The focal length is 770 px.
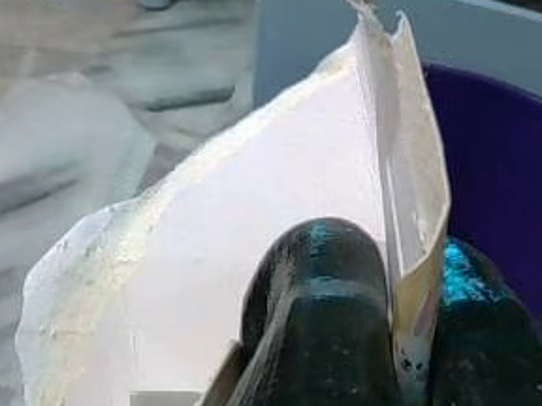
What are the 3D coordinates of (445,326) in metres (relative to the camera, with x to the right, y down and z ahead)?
(0.016, 0.012, 0.071)

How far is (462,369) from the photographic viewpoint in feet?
0.212

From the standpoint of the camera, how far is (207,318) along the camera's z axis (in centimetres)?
12.7

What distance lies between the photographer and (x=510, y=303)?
71 millimetres

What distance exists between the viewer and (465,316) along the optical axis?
0.070 metres

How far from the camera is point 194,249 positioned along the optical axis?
0.440ft

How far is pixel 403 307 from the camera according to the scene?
7.5 cm

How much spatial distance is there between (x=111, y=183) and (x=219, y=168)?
120.1cm

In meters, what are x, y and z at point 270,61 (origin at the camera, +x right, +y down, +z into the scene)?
(0.000, -0.120, 0.648)

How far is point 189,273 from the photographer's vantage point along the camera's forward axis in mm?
133

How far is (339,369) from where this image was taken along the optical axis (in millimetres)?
63

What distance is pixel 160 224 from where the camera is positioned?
13.9 cm

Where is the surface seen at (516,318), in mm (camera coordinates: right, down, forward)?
(23, 11, 69)
